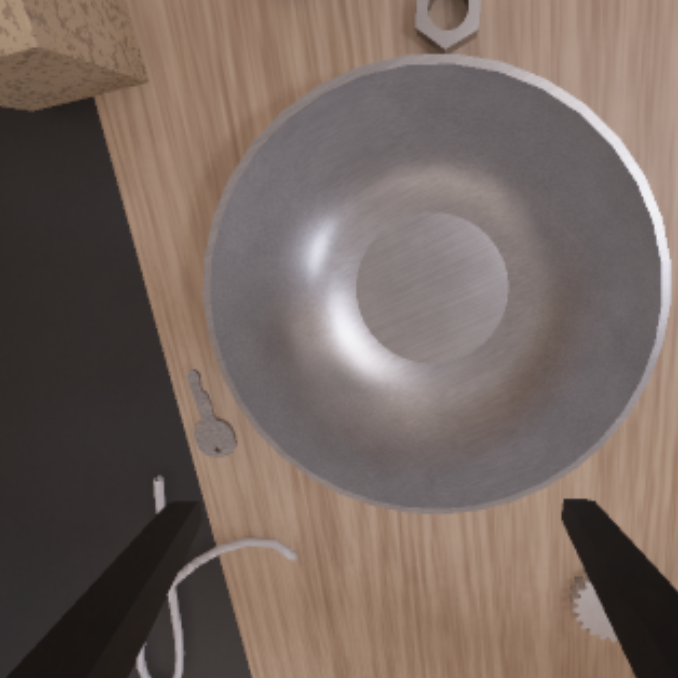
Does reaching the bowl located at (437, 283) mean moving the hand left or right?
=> Right.
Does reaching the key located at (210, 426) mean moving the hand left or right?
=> Left.
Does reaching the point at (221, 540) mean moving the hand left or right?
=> Left.
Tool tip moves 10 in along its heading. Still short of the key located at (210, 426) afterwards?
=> No.
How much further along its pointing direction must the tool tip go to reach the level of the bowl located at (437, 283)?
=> 17.2 cm.
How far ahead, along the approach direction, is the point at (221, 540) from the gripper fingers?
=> 19.1 cm.
